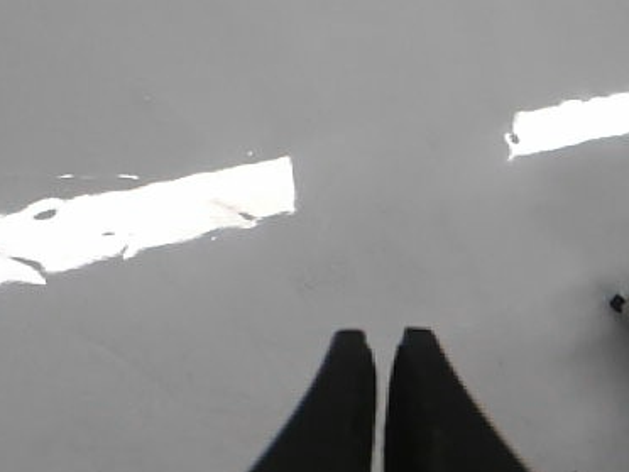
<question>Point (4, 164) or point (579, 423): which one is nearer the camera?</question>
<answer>It looks like point (4, 164) is nearer.</answer>
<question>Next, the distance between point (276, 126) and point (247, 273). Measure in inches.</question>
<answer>It's about 2.5 in.</answer>
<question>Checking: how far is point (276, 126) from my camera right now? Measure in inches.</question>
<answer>The camera is 12.8 in from point (276, 126).</answer>
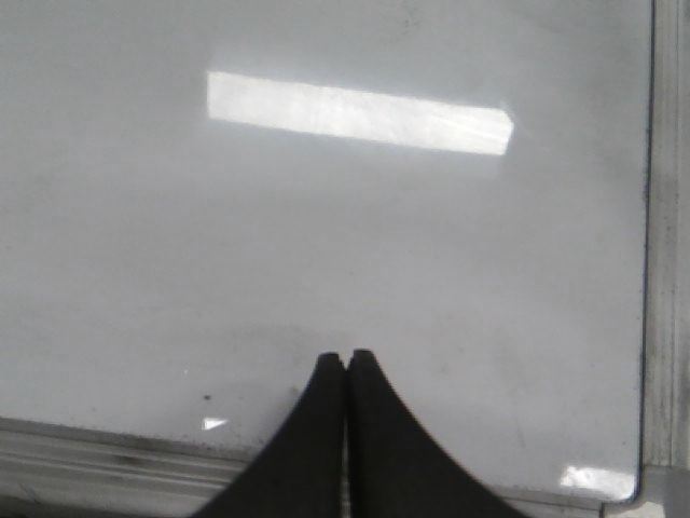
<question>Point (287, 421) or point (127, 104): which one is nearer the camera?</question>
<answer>It looks like point (287, 421) is nearer.</answer>
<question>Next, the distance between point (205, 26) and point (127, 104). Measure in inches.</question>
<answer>It's about 1.3 in.</answer>
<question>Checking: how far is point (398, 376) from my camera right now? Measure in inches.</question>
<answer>The camera is 5.9 in from point (398, 376).</answer>
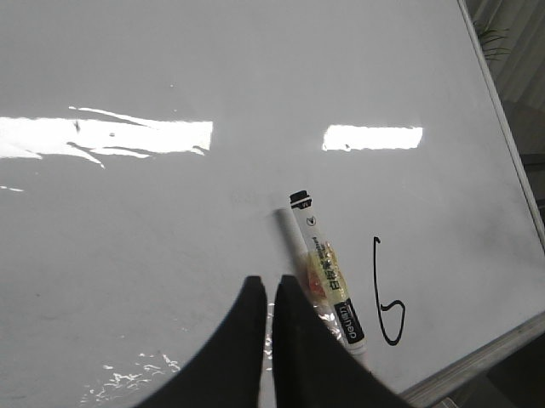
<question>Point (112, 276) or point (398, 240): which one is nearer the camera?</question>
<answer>It looks like point (112, 276) is nearer.</answer>
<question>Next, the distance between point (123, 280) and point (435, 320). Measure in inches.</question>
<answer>It's about 11.1 in.</answer>
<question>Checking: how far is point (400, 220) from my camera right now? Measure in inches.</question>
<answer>The camera is 15.5 in from point (400, 220).</answer>
